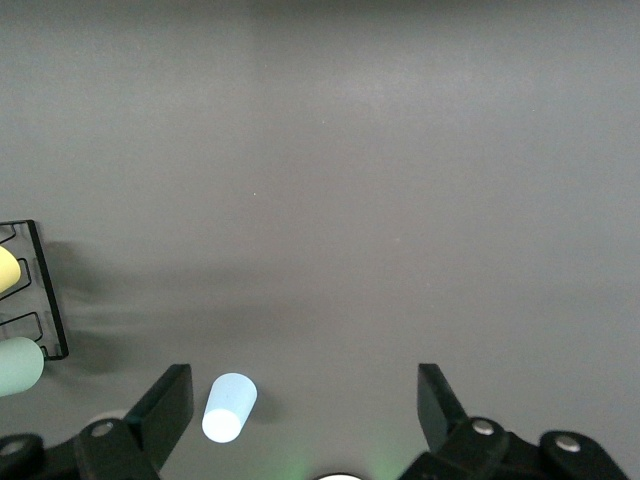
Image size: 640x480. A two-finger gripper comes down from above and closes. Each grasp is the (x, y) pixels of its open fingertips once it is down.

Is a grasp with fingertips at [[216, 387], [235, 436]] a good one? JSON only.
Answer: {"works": true}

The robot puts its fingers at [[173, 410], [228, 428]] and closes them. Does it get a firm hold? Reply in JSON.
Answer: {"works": false, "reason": "finger_hits_object"}

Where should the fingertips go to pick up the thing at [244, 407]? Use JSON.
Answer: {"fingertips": [[201, 404], [252, 419]]}

